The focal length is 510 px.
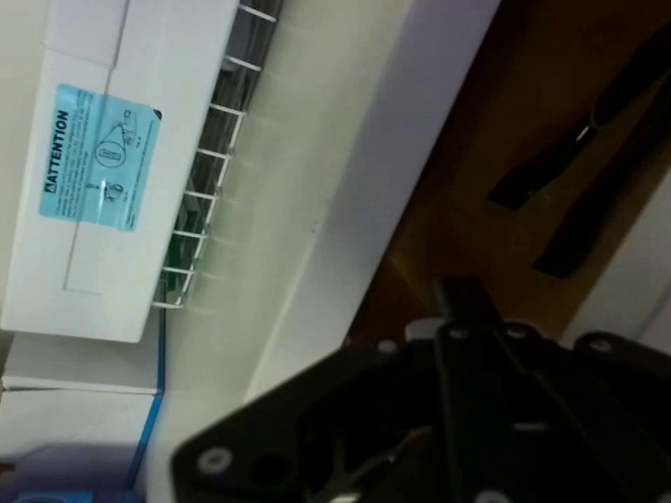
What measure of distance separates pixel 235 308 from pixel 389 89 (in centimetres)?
17.2

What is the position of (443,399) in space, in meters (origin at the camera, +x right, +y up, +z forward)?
(0.020, -0.028, 0.094)

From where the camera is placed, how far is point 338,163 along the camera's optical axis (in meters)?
0.222

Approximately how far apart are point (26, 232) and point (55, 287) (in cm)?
4.9

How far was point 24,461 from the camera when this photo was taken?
468 mm

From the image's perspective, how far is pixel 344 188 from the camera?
22.2cm

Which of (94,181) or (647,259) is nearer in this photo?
(647,259)

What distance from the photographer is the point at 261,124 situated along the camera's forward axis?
359 millimetres

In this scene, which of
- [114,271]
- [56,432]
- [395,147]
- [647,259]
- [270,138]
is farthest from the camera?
[56,432]

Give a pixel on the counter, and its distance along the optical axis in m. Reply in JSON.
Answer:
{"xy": [309, 140], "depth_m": 0.262}

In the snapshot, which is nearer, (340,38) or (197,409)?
(340,38)

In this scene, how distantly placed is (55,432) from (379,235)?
38.4 cm

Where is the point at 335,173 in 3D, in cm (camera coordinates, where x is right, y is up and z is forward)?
(0.0, 3.4, 22.3)

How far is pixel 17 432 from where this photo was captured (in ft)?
1.475

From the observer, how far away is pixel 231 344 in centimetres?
31.1

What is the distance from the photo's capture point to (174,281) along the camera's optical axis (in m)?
0.470

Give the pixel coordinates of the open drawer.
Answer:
[488,129]

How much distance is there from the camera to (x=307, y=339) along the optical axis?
0.255 metres

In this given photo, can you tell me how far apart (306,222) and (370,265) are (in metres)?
0.037
